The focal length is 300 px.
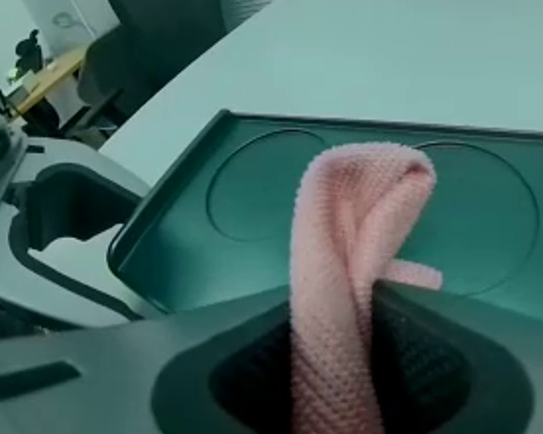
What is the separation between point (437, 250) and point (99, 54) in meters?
1.355

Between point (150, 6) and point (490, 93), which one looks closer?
point (490, 93)

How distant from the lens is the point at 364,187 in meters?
0.095

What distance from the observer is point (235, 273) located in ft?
0.501

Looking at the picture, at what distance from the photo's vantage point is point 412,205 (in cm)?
9.3

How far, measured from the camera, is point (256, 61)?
0.438 metres

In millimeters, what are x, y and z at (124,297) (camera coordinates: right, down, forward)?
(-125, 71, 262)

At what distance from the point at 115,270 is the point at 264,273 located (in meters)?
0.096

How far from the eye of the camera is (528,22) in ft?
0.760

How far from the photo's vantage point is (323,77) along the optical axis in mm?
332

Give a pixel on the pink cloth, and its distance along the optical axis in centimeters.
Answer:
(353, 248), 9.8 centimeters

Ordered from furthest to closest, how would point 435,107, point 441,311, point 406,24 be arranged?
point 406,24, point 435,107, point 441,311

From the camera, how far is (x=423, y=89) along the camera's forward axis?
0.248 metres

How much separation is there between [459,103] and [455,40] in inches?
5.32

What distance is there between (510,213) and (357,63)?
292 millimetres

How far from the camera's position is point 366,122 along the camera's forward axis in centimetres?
16.3

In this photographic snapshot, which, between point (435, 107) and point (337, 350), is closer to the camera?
point (337, 350)

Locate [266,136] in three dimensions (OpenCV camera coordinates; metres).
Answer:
(-0.005, -0.054, 0.199)
